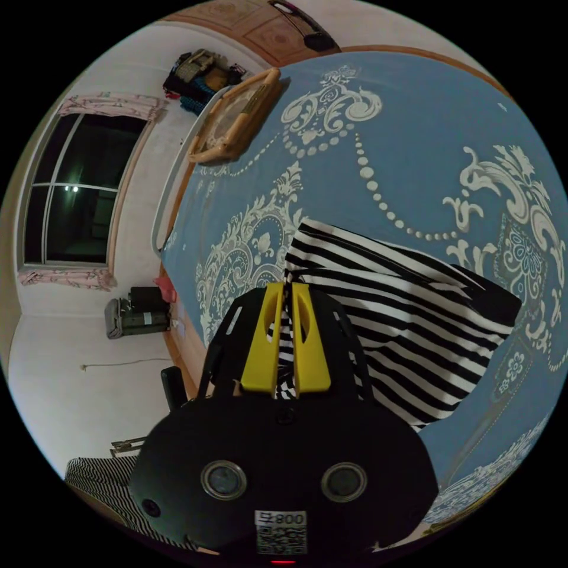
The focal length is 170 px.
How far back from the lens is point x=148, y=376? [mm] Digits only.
1909
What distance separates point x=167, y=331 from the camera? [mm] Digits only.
2934
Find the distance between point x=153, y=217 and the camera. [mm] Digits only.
2144
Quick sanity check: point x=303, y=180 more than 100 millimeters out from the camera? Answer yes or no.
Yes.
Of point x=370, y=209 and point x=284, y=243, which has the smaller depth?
point x=370, y=209
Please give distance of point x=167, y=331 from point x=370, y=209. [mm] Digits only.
3858
